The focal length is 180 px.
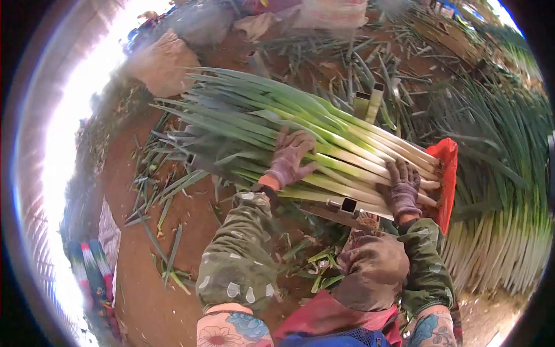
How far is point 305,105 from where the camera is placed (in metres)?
0.48

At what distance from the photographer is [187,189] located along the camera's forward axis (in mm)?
896

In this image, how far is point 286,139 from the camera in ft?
1.42

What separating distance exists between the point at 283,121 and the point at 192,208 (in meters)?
0.75

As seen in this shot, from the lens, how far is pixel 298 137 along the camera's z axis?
1.422 ft

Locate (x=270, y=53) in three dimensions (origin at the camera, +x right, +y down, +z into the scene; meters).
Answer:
(-0.133, -0.866, 1.023)

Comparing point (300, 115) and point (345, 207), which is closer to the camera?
point (345, 207)

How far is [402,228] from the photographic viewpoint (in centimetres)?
34.3

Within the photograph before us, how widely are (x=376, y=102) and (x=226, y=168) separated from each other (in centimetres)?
44.4

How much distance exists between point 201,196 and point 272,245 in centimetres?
46.9

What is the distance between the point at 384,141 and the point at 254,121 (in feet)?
1.24

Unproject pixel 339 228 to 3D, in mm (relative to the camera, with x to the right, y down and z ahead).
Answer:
(203, 215, 692)

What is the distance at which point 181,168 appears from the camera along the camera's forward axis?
3.103 ft

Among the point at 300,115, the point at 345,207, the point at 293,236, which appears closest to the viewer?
the point at 345,207

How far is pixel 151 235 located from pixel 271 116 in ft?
3.82

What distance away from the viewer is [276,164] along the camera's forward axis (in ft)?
1.41

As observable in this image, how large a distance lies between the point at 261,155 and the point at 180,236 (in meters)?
0.80

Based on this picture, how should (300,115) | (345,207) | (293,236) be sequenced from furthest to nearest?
1. (293,236)
2. (300,115)
3. (345,207)

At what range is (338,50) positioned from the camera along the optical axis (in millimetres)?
904

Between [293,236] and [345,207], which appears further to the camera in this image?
[293,236]

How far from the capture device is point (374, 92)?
1.131 feet

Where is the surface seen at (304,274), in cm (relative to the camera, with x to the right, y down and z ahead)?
(6.2, 41.4, 66.7)
